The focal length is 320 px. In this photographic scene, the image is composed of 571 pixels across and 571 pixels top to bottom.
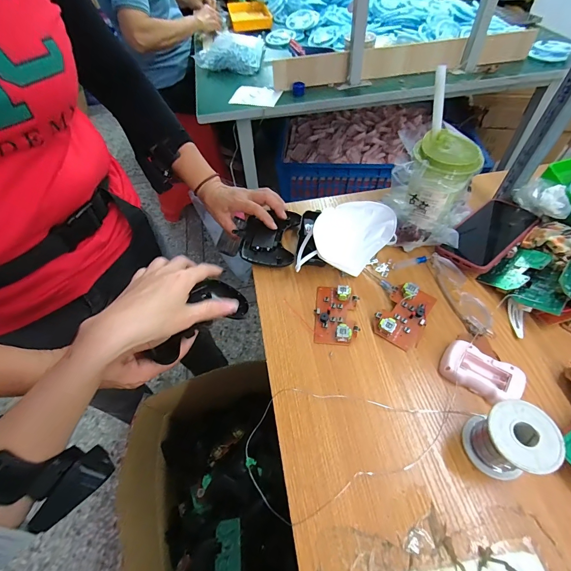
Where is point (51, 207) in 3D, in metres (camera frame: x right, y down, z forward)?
(-0.245, -0.082, 0.338)

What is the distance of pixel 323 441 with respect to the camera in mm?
350

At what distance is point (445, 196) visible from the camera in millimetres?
460

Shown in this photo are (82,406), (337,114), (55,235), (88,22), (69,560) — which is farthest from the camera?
(337,114)

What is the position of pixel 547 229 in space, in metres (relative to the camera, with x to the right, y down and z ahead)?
(0.381, -0.080, 0.458)

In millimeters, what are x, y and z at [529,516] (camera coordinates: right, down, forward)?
(238, 226, 304)

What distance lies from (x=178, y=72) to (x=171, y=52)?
0.064m

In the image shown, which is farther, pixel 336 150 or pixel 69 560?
pixel 336 150

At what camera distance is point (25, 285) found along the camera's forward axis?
0.359 metres

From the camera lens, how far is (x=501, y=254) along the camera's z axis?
465 mm

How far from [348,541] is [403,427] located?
0.412 feet

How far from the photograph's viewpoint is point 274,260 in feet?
1.648

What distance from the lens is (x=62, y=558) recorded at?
2.891ft

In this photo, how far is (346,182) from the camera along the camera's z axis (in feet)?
4.244

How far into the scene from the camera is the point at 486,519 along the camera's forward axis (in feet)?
0.992

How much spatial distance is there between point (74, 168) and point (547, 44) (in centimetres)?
129.2

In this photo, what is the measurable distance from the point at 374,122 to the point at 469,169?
1104 millimetres

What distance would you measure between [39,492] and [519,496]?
1.470 feet

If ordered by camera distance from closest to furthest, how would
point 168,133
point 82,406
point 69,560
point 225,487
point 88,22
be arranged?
point 82,406 < point 88,22 < point 168,133 < point 225,487 < point 69,560

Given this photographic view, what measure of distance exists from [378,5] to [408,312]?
1140mm

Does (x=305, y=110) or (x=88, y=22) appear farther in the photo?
(x=305, y=110)

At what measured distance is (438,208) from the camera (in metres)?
0.472

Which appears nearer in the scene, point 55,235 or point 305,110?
point 55,235
